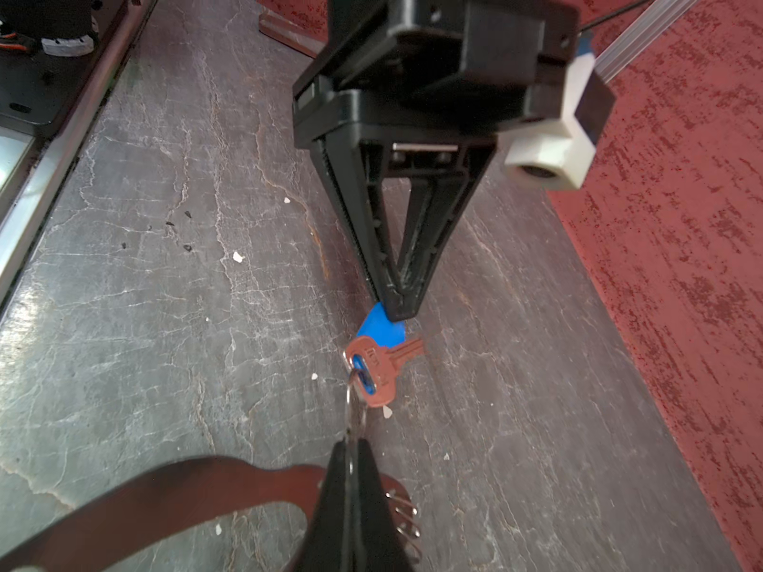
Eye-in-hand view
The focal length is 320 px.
### What's the along-axis gap between the gripper tips and the blue tag located at x=376, y=326? In mm, please.
65

### Tell me how to nudge the arm so it's aiming right at the blue tag located at x=376, y=326. In mm, please. Positive means right and down.
[14, -2]

